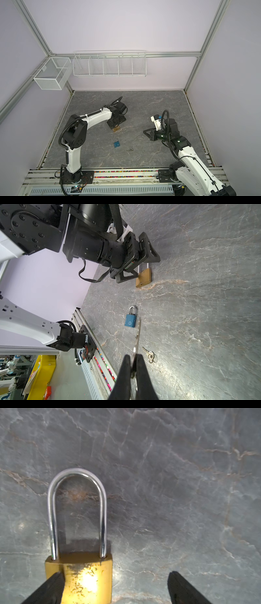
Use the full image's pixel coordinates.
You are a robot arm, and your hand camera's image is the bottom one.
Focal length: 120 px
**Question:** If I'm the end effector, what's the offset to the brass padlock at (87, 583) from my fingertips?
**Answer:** Left by 2.2 cm; down by 0.9 cm; forward by 0.4 cm

